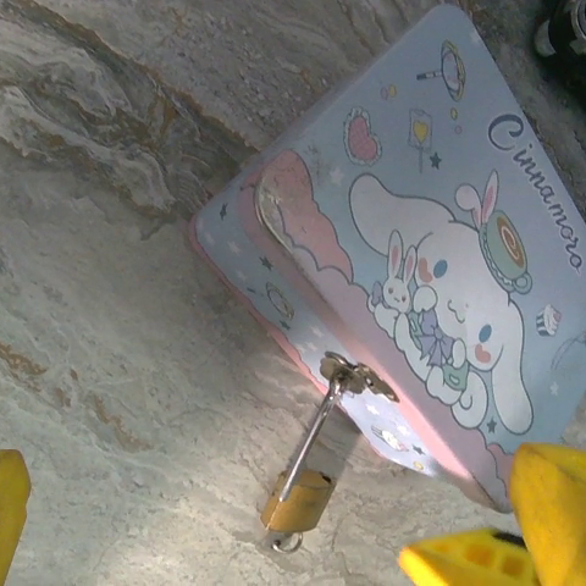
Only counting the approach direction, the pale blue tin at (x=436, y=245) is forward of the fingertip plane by 0.10 m.
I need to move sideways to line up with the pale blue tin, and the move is 0.06 m to the right.
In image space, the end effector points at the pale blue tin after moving up.
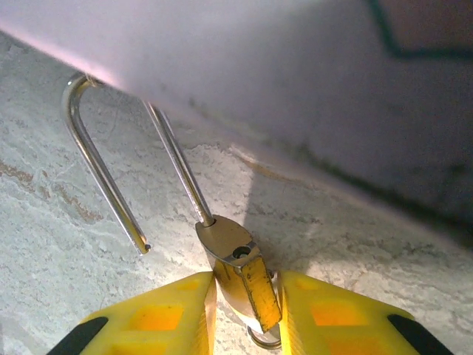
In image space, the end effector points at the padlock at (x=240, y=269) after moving up.
